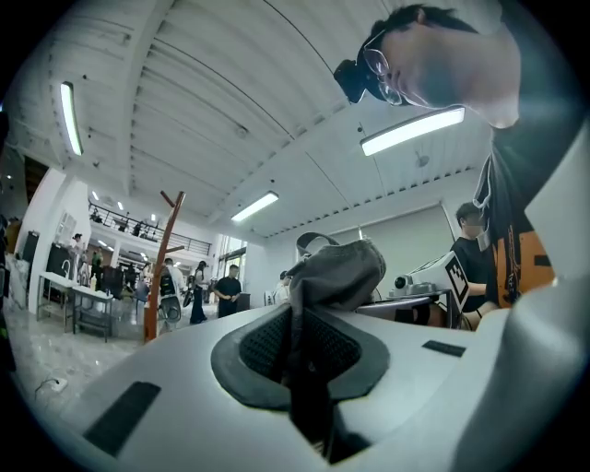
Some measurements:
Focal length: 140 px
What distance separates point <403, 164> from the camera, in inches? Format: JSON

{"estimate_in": 64.8}

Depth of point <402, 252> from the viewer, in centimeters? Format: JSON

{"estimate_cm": 227.2}

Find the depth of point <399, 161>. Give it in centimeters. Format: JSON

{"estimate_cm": 161.2}

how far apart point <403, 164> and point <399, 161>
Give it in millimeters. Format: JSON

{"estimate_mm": 104}

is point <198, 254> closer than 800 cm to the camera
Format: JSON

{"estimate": true}

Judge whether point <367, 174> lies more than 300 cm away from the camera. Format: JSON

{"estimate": false}

